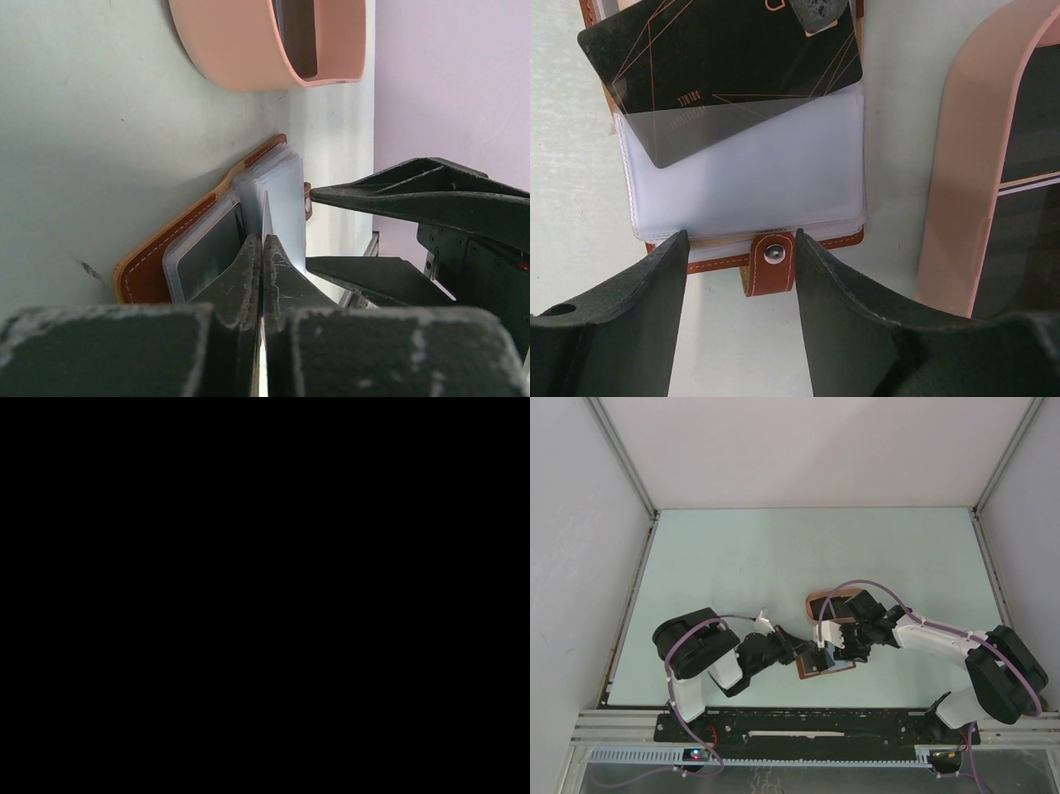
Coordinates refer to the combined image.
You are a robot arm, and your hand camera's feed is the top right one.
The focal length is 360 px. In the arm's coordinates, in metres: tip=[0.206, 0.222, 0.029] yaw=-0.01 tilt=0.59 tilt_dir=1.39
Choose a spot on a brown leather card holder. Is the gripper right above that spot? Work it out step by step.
Brown leather card holder: pixel (775, 274)
Where the gripper would land: (738, 237)
Offset right in the image ~ 0.016 m
Offset up in the image ~ -0.020 m
Image right, in the arm's axes = (cos(yaw), sin(yaw)) = (cos(-0.01), sin(-0.01)) = (1.000, -0.010)
Image up, in the arm's axes = (-sin(yaw), cos(yaw)) = (0.010, 1.000)
Move = offset right * image right + offset up * image up = 0.016 * (1.000, -0.010) + (-0.020) * (0.010, 1.000) = (0.016, -0.020) m
Goal = tip + move = (0.206, 0.222) + (0.016, -0.020) = (0.222, 0.202) m
Length of the move = sqrt(0.016**2 + (-0.020)**2) = 0.026 m
Lined up (within 0.02 m)? 0.026 >= 0.02, so no
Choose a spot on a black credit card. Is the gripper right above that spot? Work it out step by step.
Black credit card: pixel (720, 50)
Where the gripper would land: (738, 237)
Offset right in the image ~ -0.007 m
Offset up in the image ~ 0.073 m
Image right, in the arm's axes = (cos(yaw), sin(yaw)) = (cos(-0.01), sin(-0.01)) = (1.000, -0.010)
Image up, in the arm's axes = (-sin(yaw), cos(yaw)) = (0.010, 1.000)
Move = offset right * image right + offset up * image up = -0.007 * (1.000, -0.010) + 0.073 * (0.010, 1.000) = (-0.006, 0.073) m
Goal = tip + move = (0.206, 0.222) + (-0.006, 0.073) = (0.200, 0.295) m
Length of the move = sqrt((-0.006)**2 + 0.073**2) = 0.073 m
Lined up (within 0.02 m)? 0.073 >= 0.02, so no
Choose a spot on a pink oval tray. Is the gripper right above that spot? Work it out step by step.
Pink oval tray: pixel (960, 165)
Where the gripper would land: (738, 237)
Offset right in the image ~ 0.090 m
Offset up in the image ~ 0.031 m
Image right, in the arm's axes = (cos(yaw), sin(yaw)) = (cos(-0.01), sin(-0.01)) = (1.000, -0.010)
Image up, in the arm's axes = (-sin(yaw), cos(yaw)) = (0.010, 1.000)
Move = offset right * image right + offset up * image up = 0.090 * (1.000, -0.010) + 0.031 * (0.010, 1.000) = (0.090, 0.030) m
Goal = tip + move = (0.206, 0.222) + (0.090, 0.030) = (0.296, 0.252) m
Length of the move = sqrt(0.090**2 + 0.030**2) = 0.095 m
Lined up (within 0.02 m)? 0.095 >= 0.02, so no
